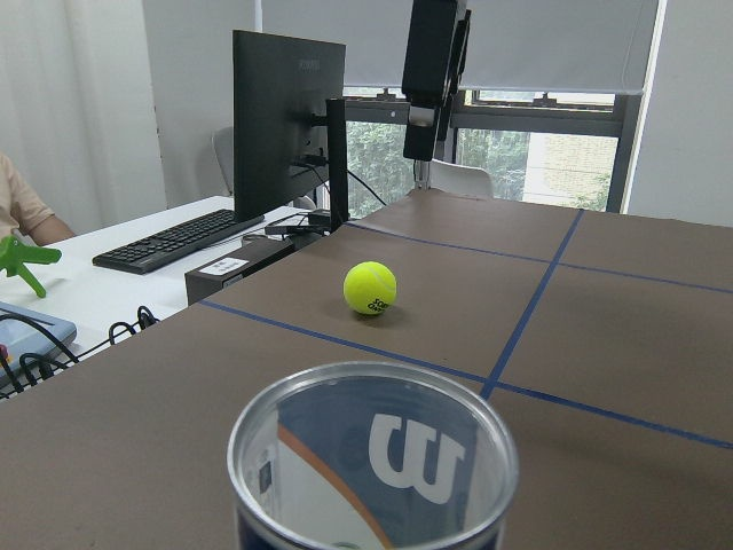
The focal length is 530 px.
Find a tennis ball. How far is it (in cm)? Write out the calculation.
Location: (370, 283)
Edge pixels: (369, 261), (369, 314)
Size in pixels = 314 − 261 = 53 px
True size ≈ 6.7 cm
Distance = focal length × true size / size in pixels = 530 × 6.7 / 53 = 67.0 cm
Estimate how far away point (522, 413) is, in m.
0.502
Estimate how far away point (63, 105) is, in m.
2.200
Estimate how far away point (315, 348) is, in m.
0.607
